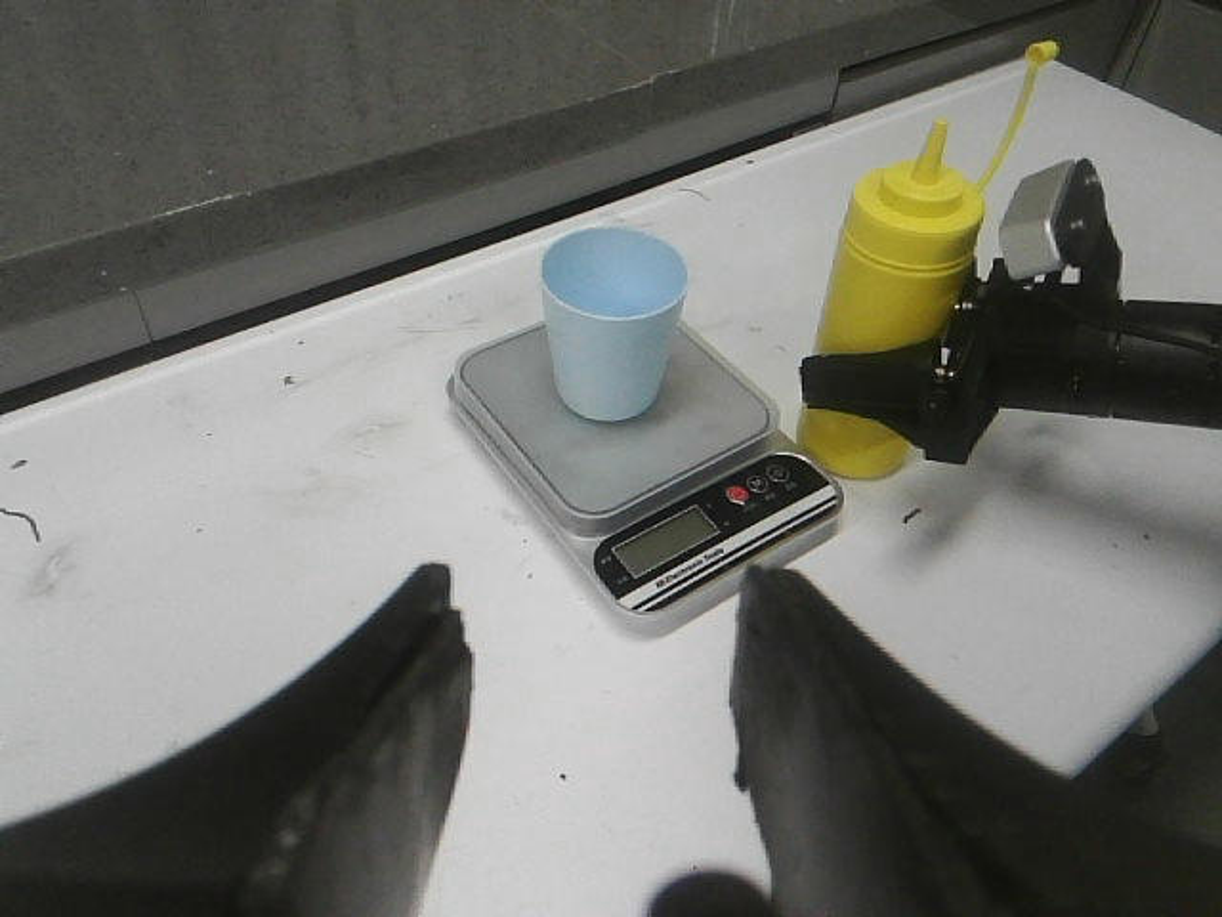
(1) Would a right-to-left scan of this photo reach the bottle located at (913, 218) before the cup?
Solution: Yes.
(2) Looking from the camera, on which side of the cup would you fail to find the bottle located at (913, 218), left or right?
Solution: Left.
